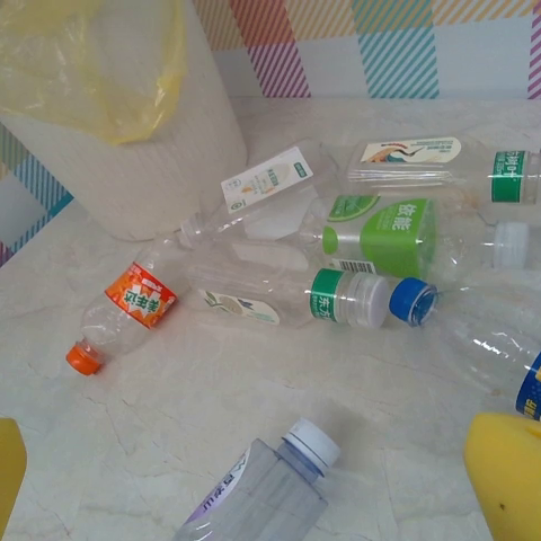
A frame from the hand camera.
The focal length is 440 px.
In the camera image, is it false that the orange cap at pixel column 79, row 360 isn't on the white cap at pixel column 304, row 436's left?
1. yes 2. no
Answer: 1. yes
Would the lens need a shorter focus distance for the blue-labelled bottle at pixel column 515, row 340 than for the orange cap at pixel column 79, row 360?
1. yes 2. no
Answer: 1. yes
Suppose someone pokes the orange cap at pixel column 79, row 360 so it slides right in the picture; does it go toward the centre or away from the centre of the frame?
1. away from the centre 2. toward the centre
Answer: 2. toward the centre
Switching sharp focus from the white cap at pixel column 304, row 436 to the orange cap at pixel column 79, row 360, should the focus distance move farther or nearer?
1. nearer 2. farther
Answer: 2. farther
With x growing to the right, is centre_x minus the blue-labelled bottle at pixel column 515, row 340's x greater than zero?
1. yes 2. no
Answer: 2. no
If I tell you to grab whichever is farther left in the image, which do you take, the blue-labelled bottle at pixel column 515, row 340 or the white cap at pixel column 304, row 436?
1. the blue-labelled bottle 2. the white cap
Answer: 2. the white cap
